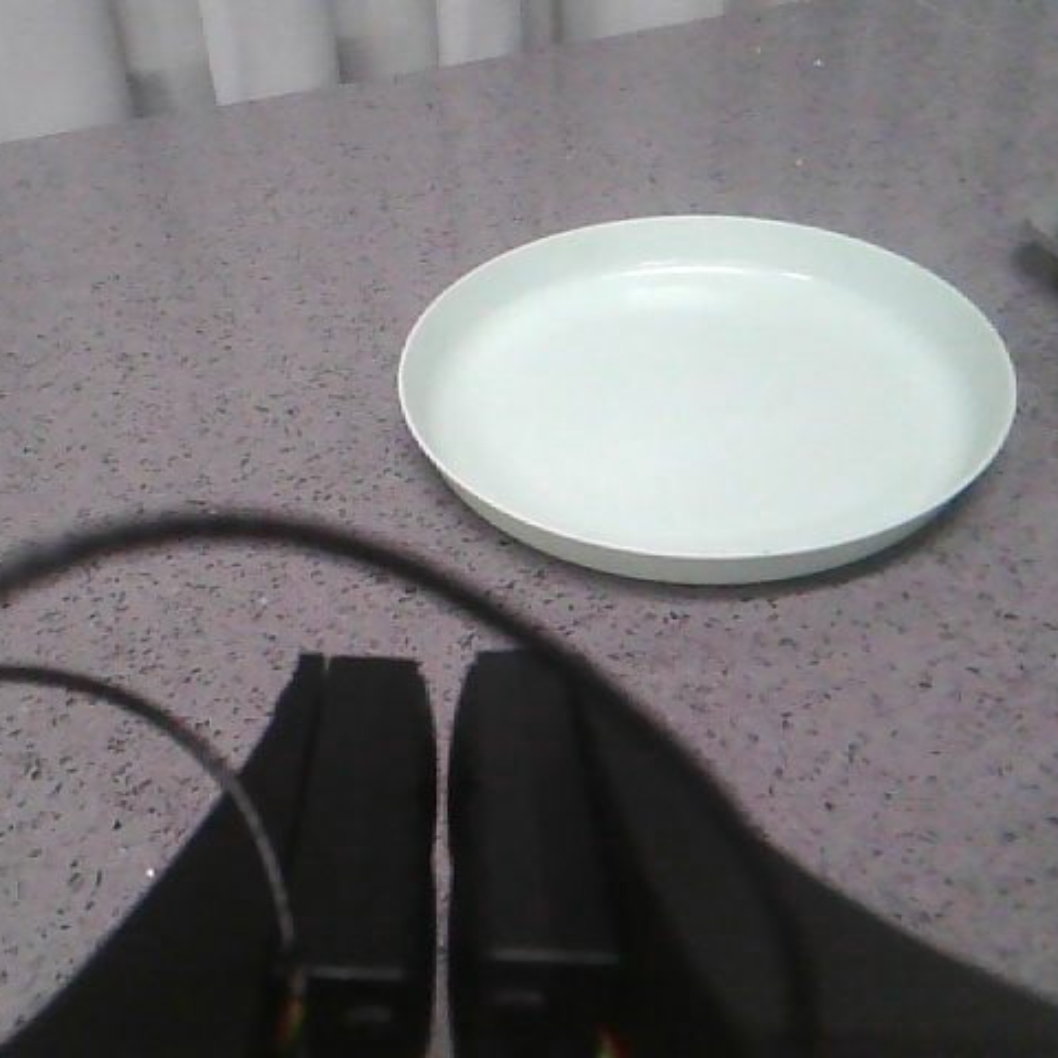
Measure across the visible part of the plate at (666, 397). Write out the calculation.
Physical span ~ 17.7 cm
Edge pixels: (402, 400), (1015, 400)
Span in pixels = 1015 - 402 = 613 px
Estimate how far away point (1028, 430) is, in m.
0.33
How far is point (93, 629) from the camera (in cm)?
30.0
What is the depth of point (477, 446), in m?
0.34
